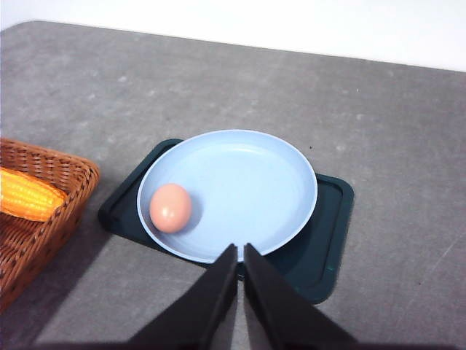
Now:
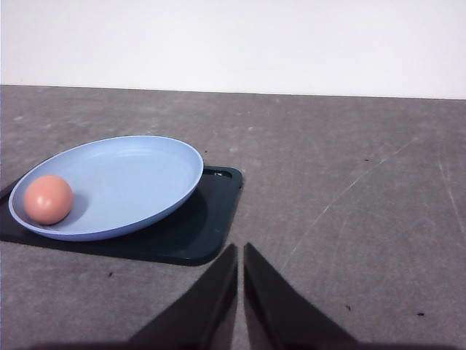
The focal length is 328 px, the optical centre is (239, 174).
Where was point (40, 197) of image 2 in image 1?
[165, 208]
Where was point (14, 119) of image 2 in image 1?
[119, 81]
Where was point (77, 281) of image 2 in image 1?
hidden
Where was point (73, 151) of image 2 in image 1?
[185, 144]
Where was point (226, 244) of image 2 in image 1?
[337, 283]
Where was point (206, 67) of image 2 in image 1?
[312, 25]
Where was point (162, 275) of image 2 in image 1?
hidden
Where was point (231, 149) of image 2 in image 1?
[338, 148]
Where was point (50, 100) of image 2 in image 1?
[148, 56]
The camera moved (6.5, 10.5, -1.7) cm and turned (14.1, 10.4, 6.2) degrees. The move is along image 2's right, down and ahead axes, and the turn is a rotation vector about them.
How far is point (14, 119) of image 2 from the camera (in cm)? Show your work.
In image 1: (119, 81)
Lens distortion: small
With the camera's turn undone = (119, 81) rotated by (-14.1, -10.4, -6.2) degrees = (46, 177)
Shift in y = 177 - 119 = 58 px
Pixels from centre = 177 - 174 = 3 px
Depth = (focal length * move down - pixels from centre * move ahead) / shift = (328 * 10.5 - 3 * (-1.7)) / 58 = (3444 - (-5.1)) / 58 = 3449.1 / 58 = 59.5 cm
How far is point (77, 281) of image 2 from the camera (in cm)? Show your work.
In image 1: hidden, so can't triangulate
Estimated depth ≈ 27.6 cm
